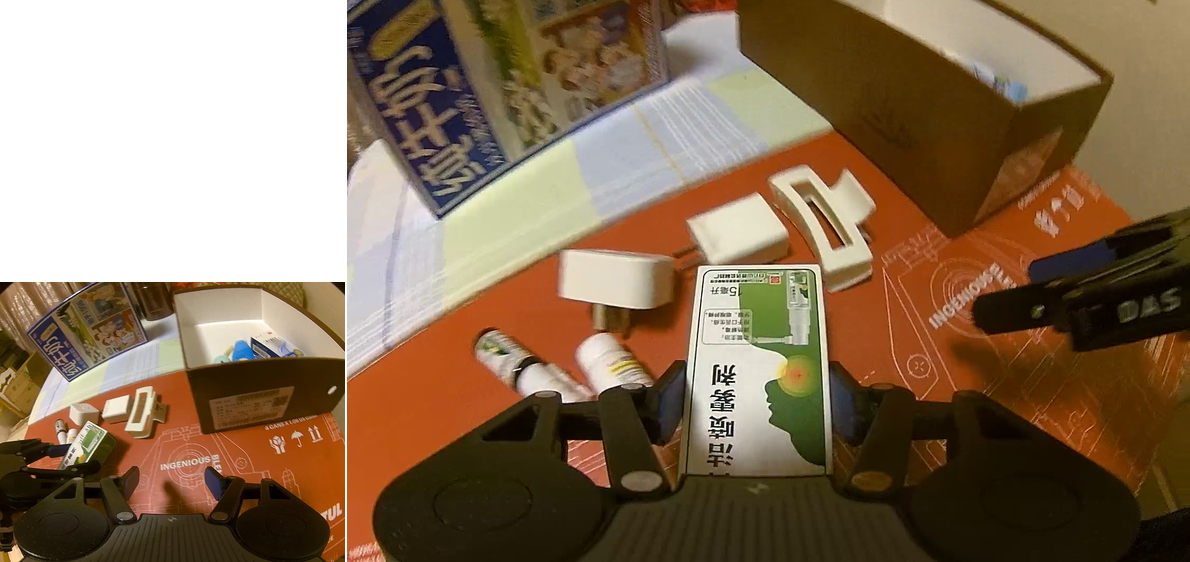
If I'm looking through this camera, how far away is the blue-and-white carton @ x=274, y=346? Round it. That's 9 inches.
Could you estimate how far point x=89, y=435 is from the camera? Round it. I'd say 8 inches.
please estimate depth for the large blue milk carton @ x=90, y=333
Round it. I'd say 12 inches.
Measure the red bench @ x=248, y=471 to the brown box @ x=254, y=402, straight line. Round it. I'd say 3 inches.
